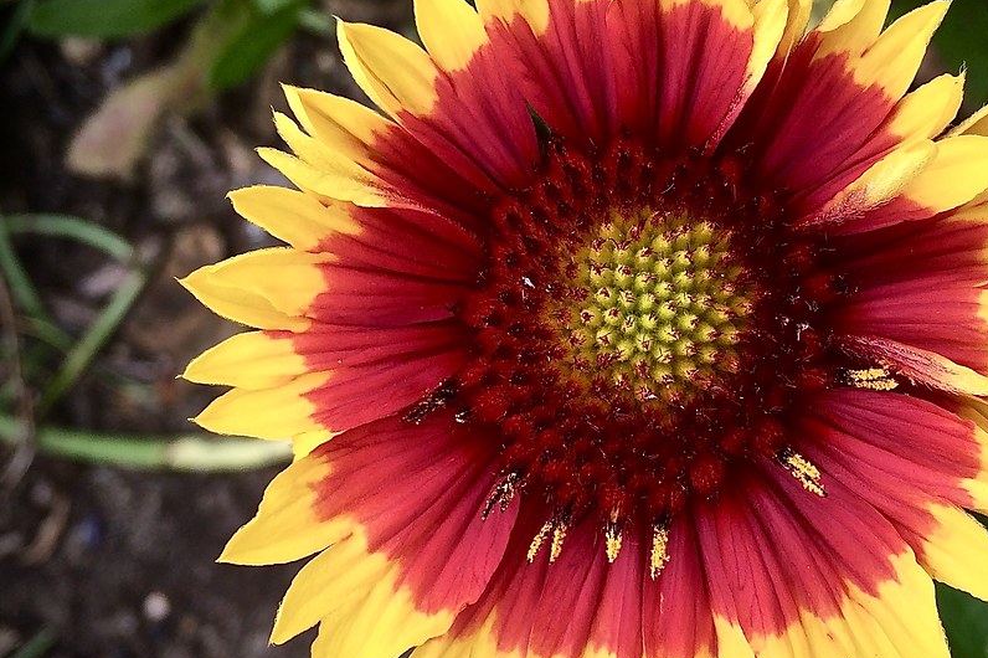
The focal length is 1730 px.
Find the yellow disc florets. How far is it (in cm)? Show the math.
Location: (654, 306)
Edges: (562, 278), (740, 332)
Span in pixels = sqrt((740 - 562)^2 + (332 - 278)^2) = 186 px
True span ≈ 1.4 cm
Depth = focal length * true span / span in pixels = 1730 * 1.4 / 186 = 13.0 cm
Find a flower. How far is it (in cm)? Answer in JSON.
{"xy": [644, 342], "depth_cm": 13.2}
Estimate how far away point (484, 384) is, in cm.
13.5
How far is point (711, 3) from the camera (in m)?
0.121
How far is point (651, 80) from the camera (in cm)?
12.7
